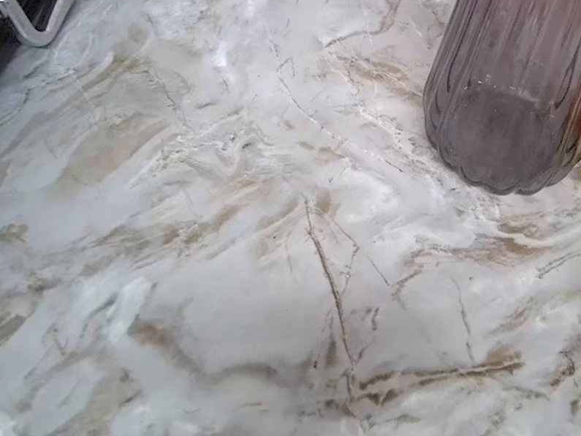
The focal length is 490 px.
Query: How far away from the viewer does the surface at (1, 398) sit (inches)?
Result: ~9.6 inches.
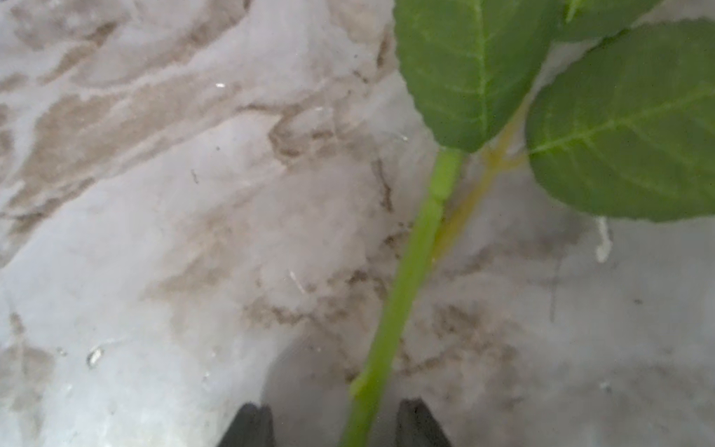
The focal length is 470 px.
Query: How far away from the viewer does the surface at (290, 99) sit (inches)?
Result: ~3.9 inches.
